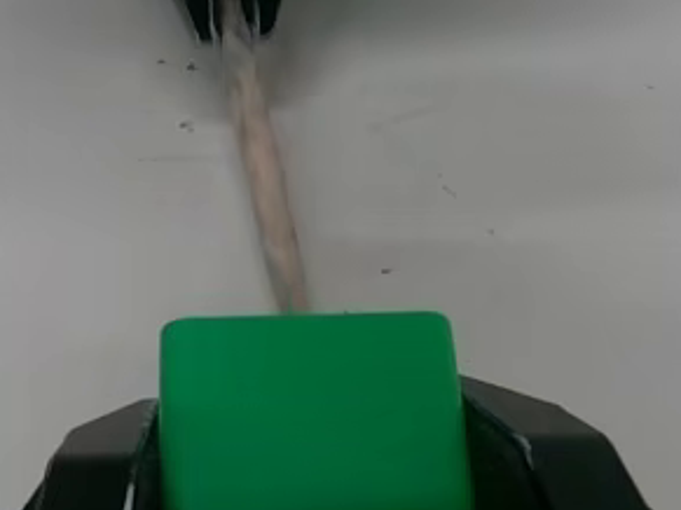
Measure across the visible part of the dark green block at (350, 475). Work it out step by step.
True size ~ 2.6 cm
Opposite edges: (164, 488), (469, 467)
Apparent size = sqrt((469 - 164)**2 + (488 - 467)**2) = 306 px
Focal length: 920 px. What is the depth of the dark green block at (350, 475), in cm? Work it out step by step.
Depth = focal length * true size / apparent size = 920 * 2.6 / 306 = 7.8 cm
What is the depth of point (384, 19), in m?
0.135
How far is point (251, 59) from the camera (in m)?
0.128
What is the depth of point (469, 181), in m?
0.123
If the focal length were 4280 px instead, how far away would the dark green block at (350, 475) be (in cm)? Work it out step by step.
Depth = focal length * true size / apparent size = 4280 * 2.6 / 306 = 36.4 cm
